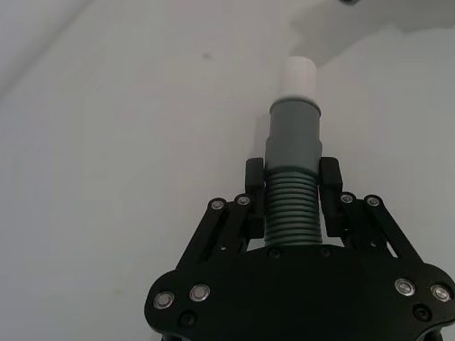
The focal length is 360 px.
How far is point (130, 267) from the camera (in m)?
0.146
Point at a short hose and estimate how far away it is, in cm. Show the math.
Pixel: (291, 204)
Endpoints: (265, 151), (321, 151)
Span in pixels = 321 - 265 = 56 px
Real span ≈ 2.4 cm
Distance from the camera = focal length * real span / span in pixels = 360 * 2.4 / 56 = 15.4 cm
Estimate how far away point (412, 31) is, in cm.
24.6
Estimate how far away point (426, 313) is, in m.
0.088
